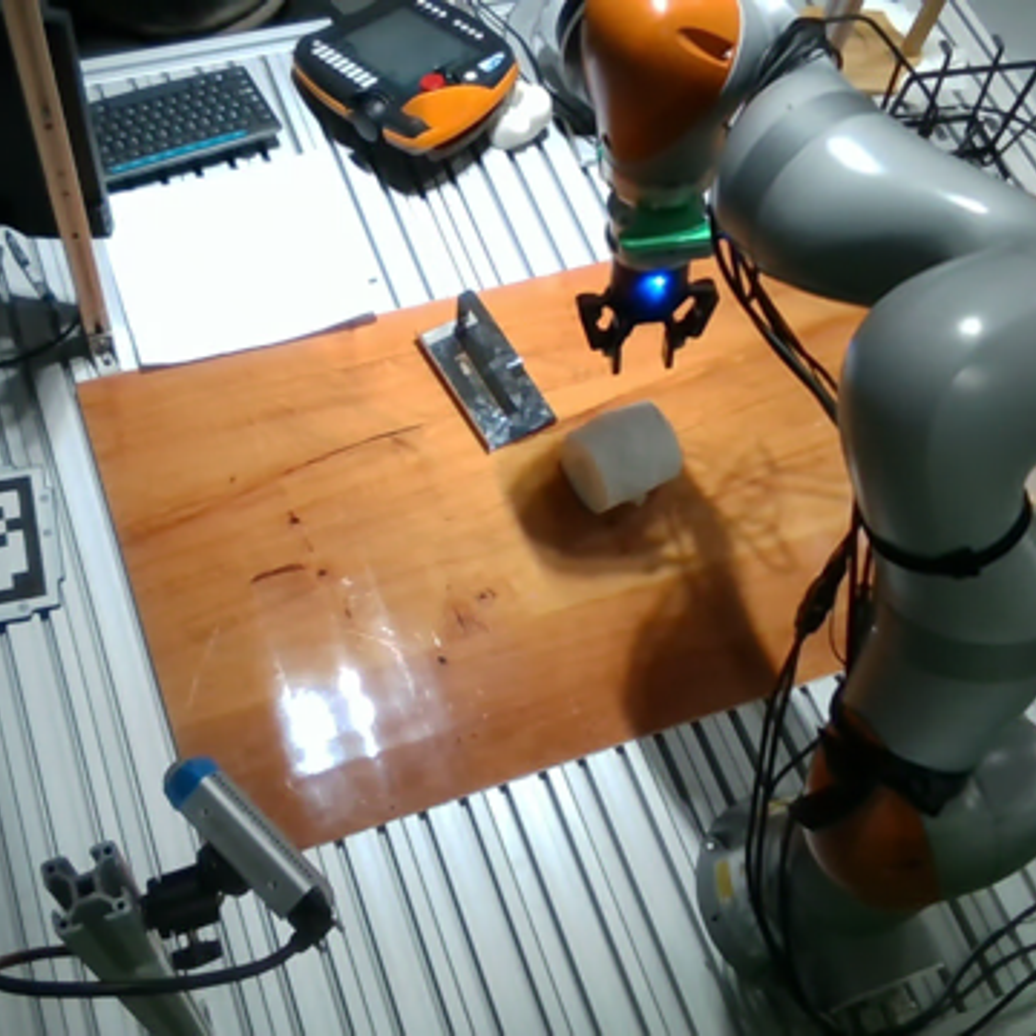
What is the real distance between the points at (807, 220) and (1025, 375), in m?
0.195
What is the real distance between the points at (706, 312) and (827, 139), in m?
0.404
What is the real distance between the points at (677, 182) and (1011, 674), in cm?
48.3
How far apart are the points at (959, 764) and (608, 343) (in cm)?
55.9
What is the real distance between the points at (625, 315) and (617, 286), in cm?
4.3
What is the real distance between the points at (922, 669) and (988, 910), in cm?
22.0
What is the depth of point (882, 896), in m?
0.958
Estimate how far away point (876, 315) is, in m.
0.801
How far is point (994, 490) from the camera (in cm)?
78.7
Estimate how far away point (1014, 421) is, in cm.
76.0
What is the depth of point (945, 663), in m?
0.880
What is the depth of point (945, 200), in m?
0.850
